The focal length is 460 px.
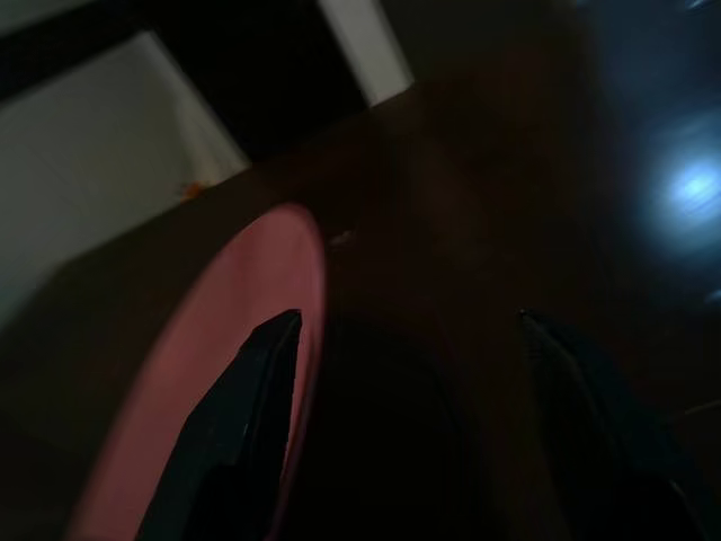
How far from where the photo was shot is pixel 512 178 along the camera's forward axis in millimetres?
294

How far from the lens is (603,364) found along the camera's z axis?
3.32 inches

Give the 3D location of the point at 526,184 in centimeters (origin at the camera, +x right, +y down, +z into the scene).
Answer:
(10.1, -5.0, 28.1)

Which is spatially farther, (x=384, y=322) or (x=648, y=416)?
(x=384, y=322)

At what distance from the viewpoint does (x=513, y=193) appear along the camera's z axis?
11.03 inches

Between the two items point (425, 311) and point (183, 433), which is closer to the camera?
point (183, 433)

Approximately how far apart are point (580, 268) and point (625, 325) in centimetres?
4.1

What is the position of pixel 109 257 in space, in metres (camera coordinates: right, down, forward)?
(-0.442, -0.013, 0.790)

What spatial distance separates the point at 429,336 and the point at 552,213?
9.9 cm

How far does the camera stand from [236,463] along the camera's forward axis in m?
0.067

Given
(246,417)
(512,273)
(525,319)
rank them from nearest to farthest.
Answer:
1. (246,417)
2. (525,319)
3. (512,273)

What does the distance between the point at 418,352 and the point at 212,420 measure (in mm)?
156

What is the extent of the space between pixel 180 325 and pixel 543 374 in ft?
0.741

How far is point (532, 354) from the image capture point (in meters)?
0.094

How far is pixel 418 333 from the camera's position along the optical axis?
0.756 ft

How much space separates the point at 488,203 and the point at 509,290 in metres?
0.081

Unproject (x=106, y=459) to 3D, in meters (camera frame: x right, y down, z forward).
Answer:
(-0.137, 0.104, 0.241)

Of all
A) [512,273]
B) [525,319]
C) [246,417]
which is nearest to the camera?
[246,417]

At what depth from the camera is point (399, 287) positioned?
0.868ft

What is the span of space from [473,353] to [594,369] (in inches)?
5.01

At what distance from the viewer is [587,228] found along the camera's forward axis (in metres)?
0.229

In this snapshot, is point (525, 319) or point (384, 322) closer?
point (525, 319)

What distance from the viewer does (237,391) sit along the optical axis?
0.077m
